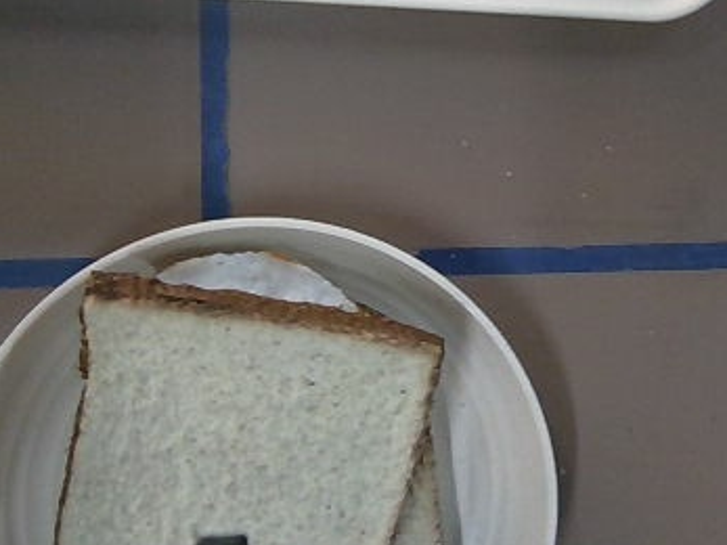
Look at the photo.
The camera sees the surface at (122,89) at a depth of 0.34 m.
From the surface at (554,72) to the surface at (122,89) it is 0.15 m.
The camera sees the surface at (591,9) at a depth of 0.33 m.
Of the surface at (541,369) and the surface at (304,395), the more distant from the viewpoint is the surface at (541,369).
Between the surface at (382,47) and the surface at (304,395), the distance is 0.12 m.
Looking through the camera, the surface at (382,47) is about 0.34 m away.
